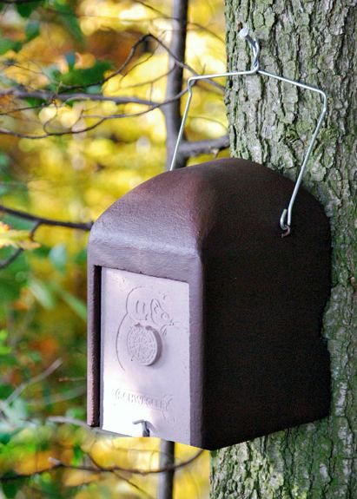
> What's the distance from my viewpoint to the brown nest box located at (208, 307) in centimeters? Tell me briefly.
108.4 cm or so.
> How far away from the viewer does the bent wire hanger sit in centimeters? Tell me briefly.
120.7 cm or so.
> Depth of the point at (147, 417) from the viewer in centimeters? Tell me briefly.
Roughly 114.6 cm.
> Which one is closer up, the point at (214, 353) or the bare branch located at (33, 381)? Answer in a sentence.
The point at (214, 353) is nearer.
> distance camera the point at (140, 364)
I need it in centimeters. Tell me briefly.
Somewhere near 114.8 cm.
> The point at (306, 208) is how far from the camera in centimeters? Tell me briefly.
117.7 cm, roughly.
